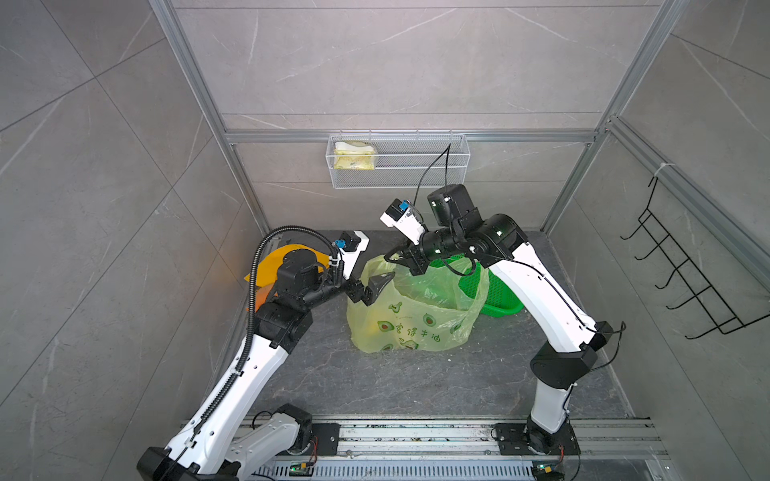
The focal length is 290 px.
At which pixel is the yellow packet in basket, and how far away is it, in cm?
(343, 159), 88.0 cm
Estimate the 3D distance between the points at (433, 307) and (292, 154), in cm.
70.4
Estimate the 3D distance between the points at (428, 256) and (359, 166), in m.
0.437
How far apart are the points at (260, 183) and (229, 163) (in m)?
0.130
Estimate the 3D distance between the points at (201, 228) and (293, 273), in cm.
56.5
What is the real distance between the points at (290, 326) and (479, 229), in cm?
35.0
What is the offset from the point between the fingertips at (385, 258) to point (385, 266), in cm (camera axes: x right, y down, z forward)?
0.0, 1.8, 0.7
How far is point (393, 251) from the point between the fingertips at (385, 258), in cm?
4.1
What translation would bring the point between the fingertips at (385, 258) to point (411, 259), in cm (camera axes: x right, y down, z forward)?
5.1, 0.1, -9.3
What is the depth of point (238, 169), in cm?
100.9
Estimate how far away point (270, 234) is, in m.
0.473
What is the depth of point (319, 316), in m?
0.985
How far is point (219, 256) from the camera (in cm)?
94.1
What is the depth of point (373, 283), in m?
0.566
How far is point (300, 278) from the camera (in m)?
0.488
